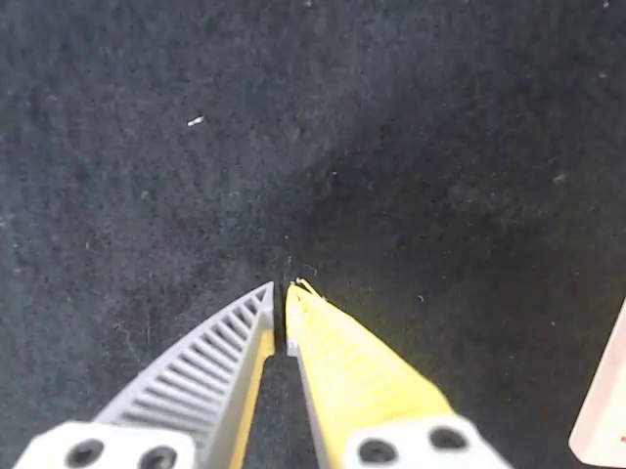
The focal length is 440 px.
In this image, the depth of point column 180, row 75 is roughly 0.11 m.
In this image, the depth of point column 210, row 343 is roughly 0.10 m.
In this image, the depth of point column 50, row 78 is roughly 0.11 m.
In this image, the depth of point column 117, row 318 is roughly 0.14 m.
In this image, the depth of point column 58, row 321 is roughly 0.14 m.
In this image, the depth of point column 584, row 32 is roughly 0.11 m.
